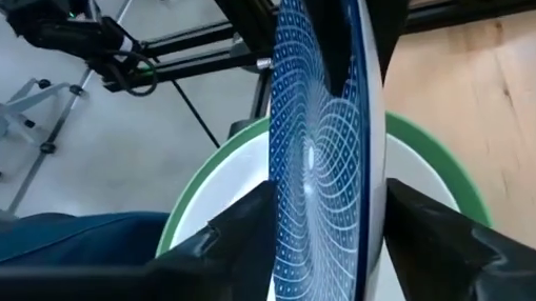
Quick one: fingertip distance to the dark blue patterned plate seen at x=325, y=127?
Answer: 3 centimeters
